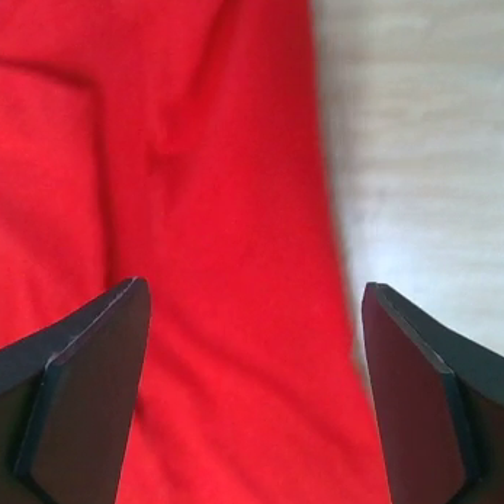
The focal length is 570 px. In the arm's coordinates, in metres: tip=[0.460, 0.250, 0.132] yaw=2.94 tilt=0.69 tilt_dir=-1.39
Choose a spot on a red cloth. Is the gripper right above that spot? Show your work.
Red cloth: pixel (80, 63)
Going straight down, the gripper lands at: (331, 204)
Offset right in the image ≈ -0.122 m
Offset up in the image ≈ 0.061 m
Image right, in the arm's axes = (cos(yaw), sin(yaw)) = (cos(2.94), sin(2.94)) = (-0.980, 0.200)
Image up, in the arm's axes = (-sin(yaw), cos(yaw)) = (-0.200, -0.980)
Move = offset right · image right + offset up · image up = -0.122 · (-0.980, 0.200) + 0.061 · (-0.200, -0.980) = (0.107, -0.084) m
New position = tip + move = (0.460, 0.250) + (0.107, -0.084) = (0.567, 0.166) m
Length of the move = √(0.107² + (-0.084)²) = 0.136 m
Lined up (within 0.02 m)? 0.136 ≥ 0.02, so no
